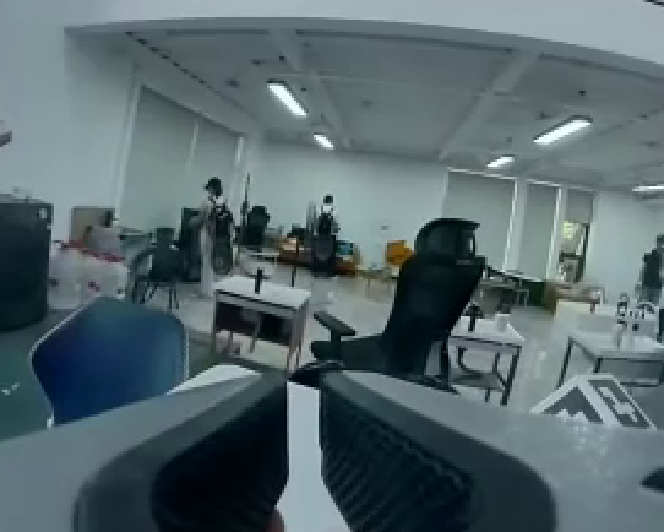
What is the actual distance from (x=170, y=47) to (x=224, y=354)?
10.042 ft

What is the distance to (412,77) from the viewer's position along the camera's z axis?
3.258 metres

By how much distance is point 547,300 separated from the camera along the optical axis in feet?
16.486

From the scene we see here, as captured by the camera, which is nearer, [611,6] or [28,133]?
[611,6]

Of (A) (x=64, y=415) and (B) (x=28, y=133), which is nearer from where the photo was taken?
(A) (x=64, y=415)

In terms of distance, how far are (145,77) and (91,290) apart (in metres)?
2.369

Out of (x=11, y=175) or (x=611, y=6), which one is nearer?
(x=611, y=6)

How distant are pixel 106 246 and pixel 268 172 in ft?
9.098

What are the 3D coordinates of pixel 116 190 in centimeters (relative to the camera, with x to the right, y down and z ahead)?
(-223.5, -73.2, 339.4)

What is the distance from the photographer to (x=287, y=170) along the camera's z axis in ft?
17.183

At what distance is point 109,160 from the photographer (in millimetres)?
3193

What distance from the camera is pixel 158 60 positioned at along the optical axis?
11.266 feet

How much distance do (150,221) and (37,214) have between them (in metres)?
2.251

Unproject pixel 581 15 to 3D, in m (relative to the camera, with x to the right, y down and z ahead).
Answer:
(1.544, -1.411, 1.680)

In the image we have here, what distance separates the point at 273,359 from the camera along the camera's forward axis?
262.3 cm

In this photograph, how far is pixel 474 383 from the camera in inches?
89.92

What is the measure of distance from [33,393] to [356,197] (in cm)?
439.4

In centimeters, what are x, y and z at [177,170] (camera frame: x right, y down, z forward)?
(-200.6, -120.5, 441.8)

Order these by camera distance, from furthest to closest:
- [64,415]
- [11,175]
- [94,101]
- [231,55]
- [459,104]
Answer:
[459,104] > [231,55] > [94,101] > [11,175] > [64,415]

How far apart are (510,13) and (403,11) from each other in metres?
0.649

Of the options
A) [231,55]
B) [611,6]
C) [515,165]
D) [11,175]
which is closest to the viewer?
[611,6]

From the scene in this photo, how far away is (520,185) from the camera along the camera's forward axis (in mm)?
4854

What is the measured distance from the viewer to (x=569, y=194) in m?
4.812
